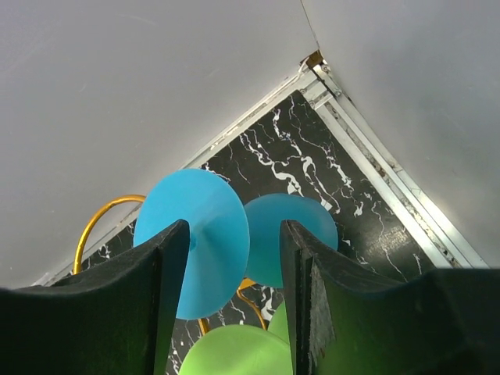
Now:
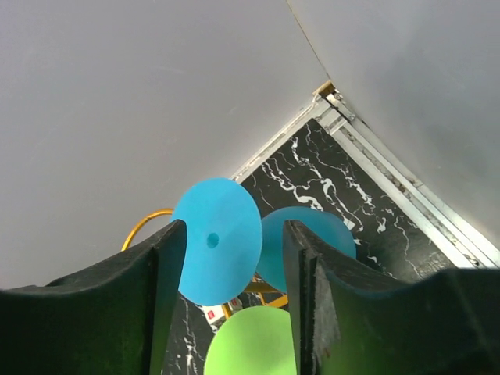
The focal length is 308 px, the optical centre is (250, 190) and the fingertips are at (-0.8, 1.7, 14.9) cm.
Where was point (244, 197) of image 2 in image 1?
[230, 192]
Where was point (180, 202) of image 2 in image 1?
[154, 191]
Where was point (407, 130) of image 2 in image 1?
[401, 117]
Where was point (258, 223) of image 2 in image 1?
[245, 219]
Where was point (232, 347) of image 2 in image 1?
[208, 363]
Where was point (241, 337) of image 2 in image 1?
[218, 356]
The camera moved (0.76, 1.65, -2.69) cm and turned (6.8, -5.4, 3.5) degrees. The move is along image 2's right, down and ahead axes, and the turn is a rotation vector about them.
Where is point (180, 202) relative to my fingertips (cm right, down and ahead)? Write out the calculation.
Same point in image 1: (154, 191)
Lens distortion: small
Corrected for the turn = (154, 191) rotated by (-6.8, 5.4, -3.5) degrees = (186, 232)
Parallax in y = 232 − 202 = 30 px
Pixels from centre = 232 − 190 = 42 px
Depth = (focal length × move down − pixels from centre × move ahead) ÷ parallax = (308 × 1.65 − 42 × (-2.69)) ÷ 30 = (508.2 − (-112.98)) ÷ 30 = 621.18 ÷ 30 = 20.7 cm
Right of the camera = (x − centre x) × depth ÷ focal length = (180 − 250) × 20.7 ÷ 308 = -4.7 cm
Down from the camera = (y − centre y) × depth ÷ focal length = (202 − 190) × 20.7 ÷ 308 = 0.8 cm
Offset = (right, down, depth) − fingertips = (-4.7, 0.8, 20.7) − (-0.8, 1.7, 14.9) = (-3.9, -0.9, 5.8) cm
Is that point where the fingertips would close? no
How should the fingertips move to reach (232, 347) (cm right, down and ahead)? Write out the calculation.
Same point in image 1: (208, 363)
Lens distortion: small
Corrected for the turn = (208, 363) rotated by (-6.8, 5.4, -3.5) degrees = (248, 415)
Parallax in y = 415 − 347 = 68 px
Pixels from centre = 415 − 190 = 225 px
Depth = (focal length × move down − pixels from centre × move ahead) ÷ parallax = (308 × 1.65 − 225 × (-2.69)) ÷ 68 = (508.2 − (-605.25)) ÷ 68 = 1113.45 ÷ 68 = 16.4 cm
Right of the camera = (x − centre x) × depth ÷ focal length = (232 − 250) × 16.4 ÷ 308 = -1.0 cm
Down from the camera = (y − centre y) × depth ÷ focal length = (347 − 190) × 16.4 ÷ 308 = 8.4 cm
Offset = (right, down, depth) − fingertips = (-1.0, 8.4, 16.4) − (-0.8, 1.7, 14.9) = (-0.2, 6.7, 1.5) cm
Is that point where the fingertips would close? no
